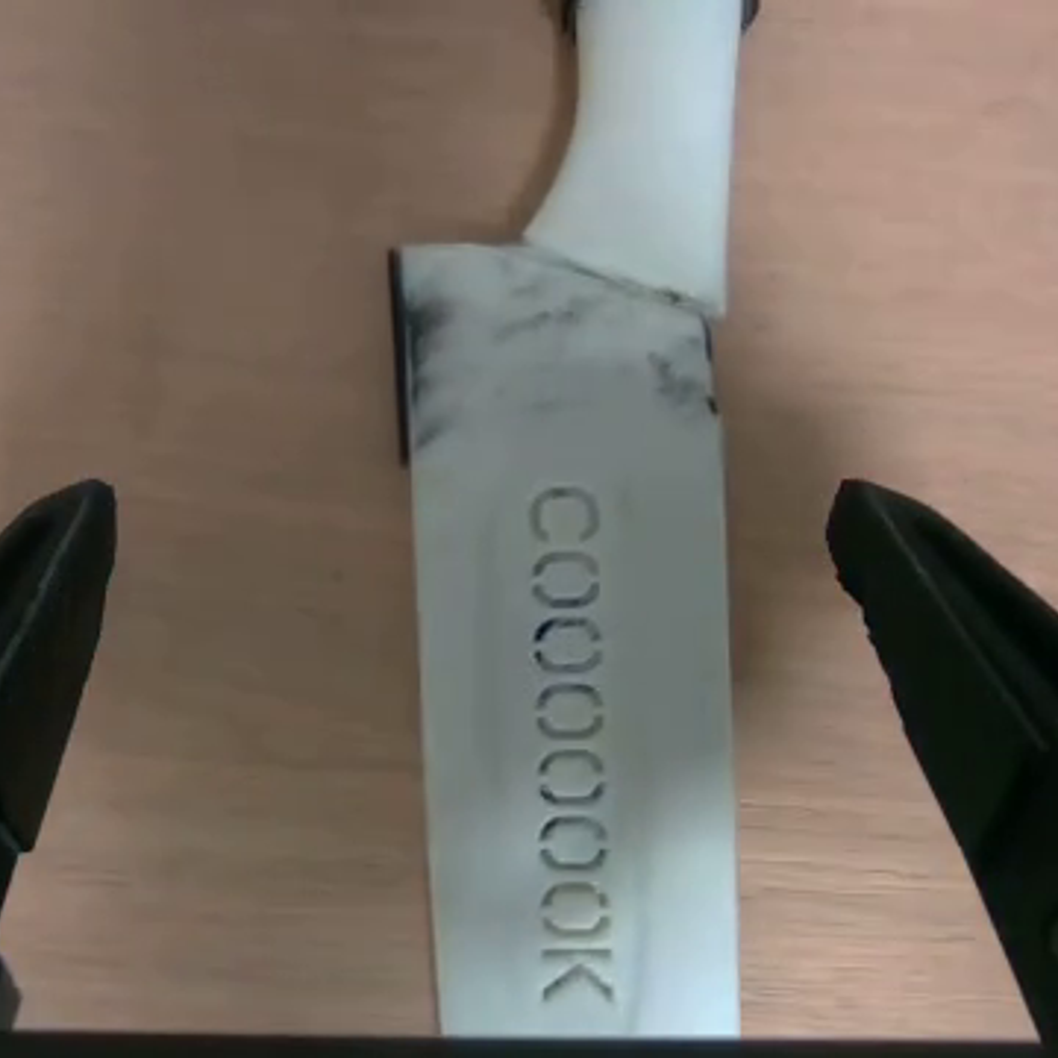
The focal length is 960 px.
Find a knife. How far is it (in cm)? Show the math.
Location: (603, 736)
Endpoints: (412, 518), (723, 519)
Span in pixels = √((723 − 412)² + (519 − 518)²) = 311 px
True span ≈ 4.5 cm
Depth = focal length × true span / span in pixels = 960 × 4.5 / 311 = 13.9 cm
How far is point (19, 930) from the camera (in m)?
0.140
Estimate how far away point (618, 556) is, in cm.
13.7
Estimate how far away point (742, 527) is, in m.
0.149
